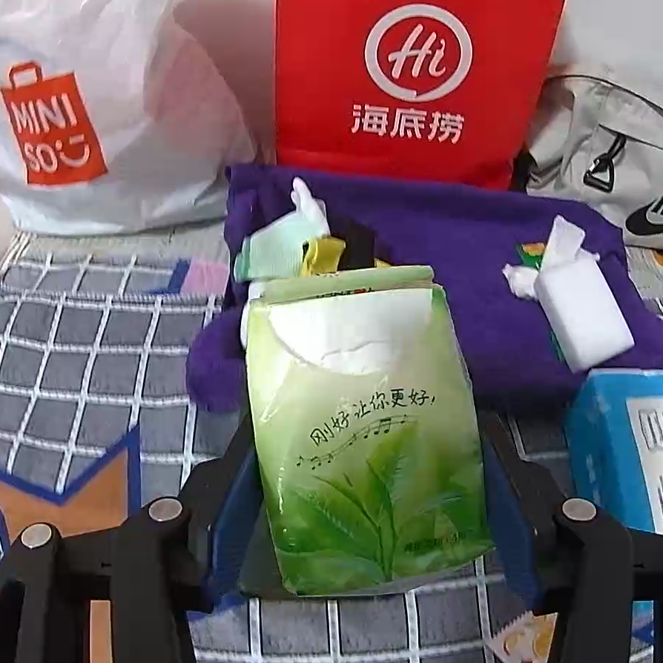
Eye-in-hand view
Prompt: I need the width of the green tissue pack. I need it in millimeters. Digits only.
Response: 53

Prompt: I'm trying to tell which is farther from the camera, the green tissue pack or the white plastic bag near (108, 120).
Response: white plastic bag

Prompt: Measure how far the green tissue pack near (363, 414) and the white plastic bag near (108, 120) are from each other. I need it in millimeters. Digits only.
Response: 275

